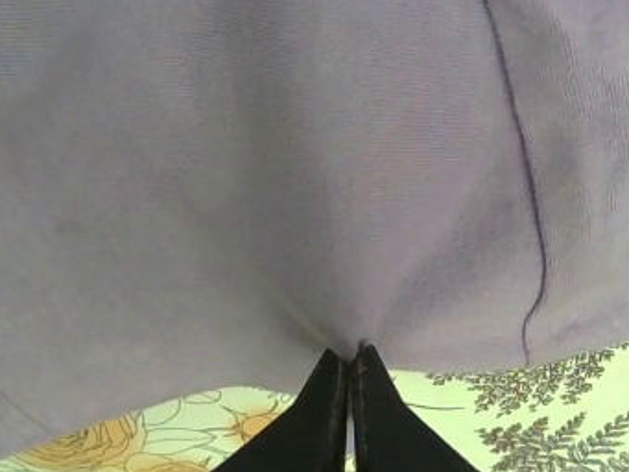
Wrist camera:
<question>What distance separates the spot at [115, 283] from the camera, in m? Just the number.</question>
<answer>0.167</answer>
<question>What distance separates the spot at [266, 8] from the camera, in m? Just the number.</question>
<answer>0.128</answer>
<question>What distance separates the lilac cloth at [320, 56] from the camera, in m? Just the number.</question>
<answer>0.134</answer>
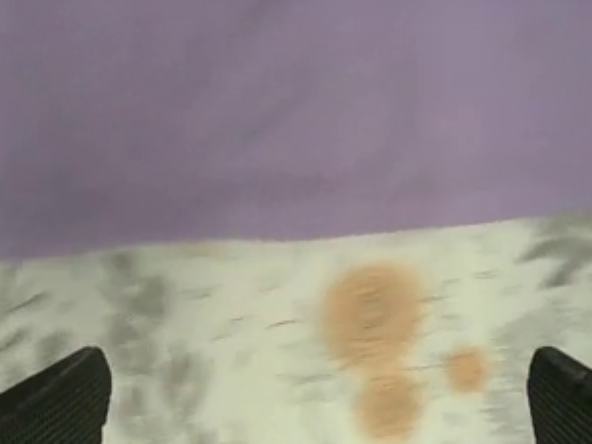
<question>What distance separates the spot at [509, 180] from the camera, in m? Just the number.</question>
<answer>0.322</answer>
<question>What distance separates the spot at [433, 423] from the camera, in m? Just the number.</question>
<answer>0.329</answer>
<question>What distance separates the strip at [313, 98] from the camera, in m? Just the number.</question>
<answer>0.285</answer>
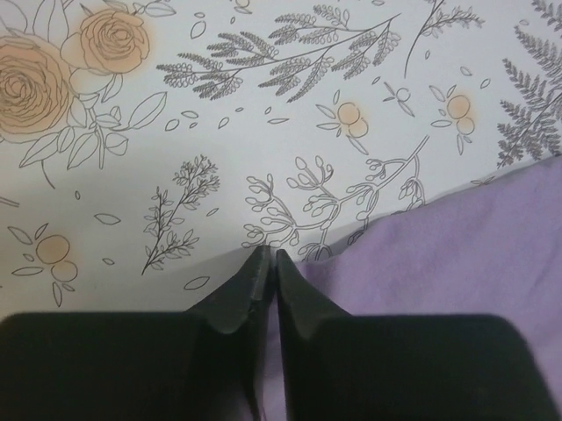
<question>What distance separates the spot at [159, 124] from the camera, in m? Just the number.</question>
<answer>0.143</answer>
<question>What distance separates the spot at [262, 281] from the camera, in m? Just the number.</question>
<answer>0.113</answer>
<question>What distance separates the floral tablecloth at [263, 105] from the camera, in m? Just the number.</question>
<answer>0.151</answer>
